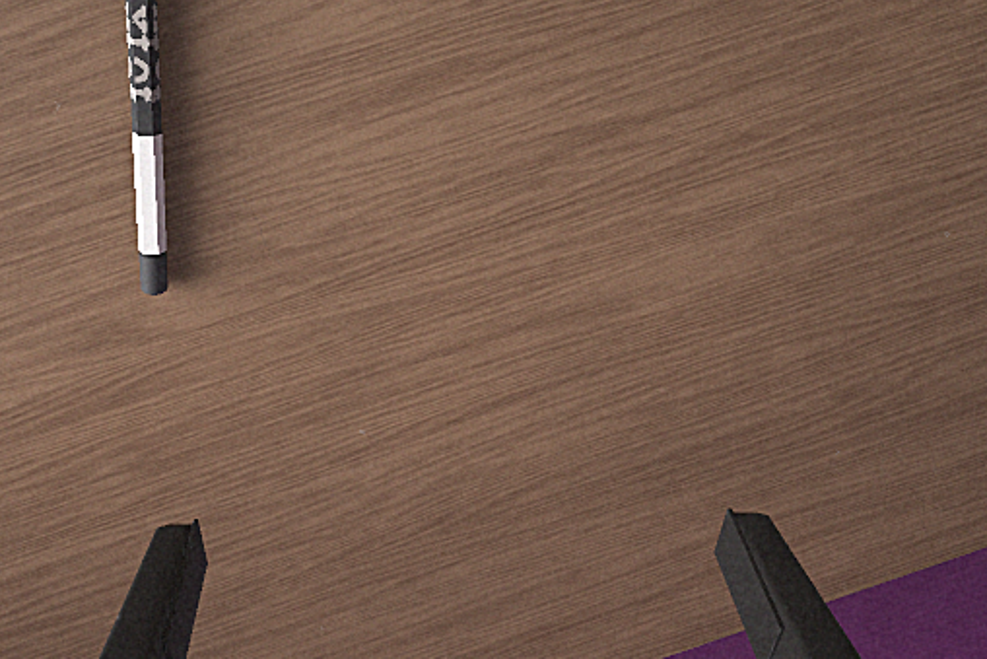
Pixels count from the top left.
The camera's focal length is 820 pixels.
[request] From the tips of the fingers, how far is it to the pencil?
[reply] The separation between the fingertips and the pencil measures 15.5 centimetres.
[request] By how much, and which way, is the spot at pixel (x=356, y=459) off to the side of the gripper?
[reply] Taken left-right from the claw, the spot at pixel (x=356, y=459) is located 2.7 centimetres left.
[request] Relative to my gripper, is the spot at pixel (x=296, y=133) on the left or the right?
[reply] The spot at pixel (x=296, y=133) is positioned to the gripper's left.
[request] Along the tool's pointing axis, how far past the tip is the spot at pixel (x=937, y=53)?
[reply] In the gripper's forward direction, the gap from the tips to the spot at pixel (x=937, y=53) measures 17.4 centimetres.
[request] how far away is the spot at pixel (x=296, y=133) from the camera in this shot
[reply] Seen from the camera, the spot at pixel (x=296, y=133) lies at a depth of 24.8 centimetres.
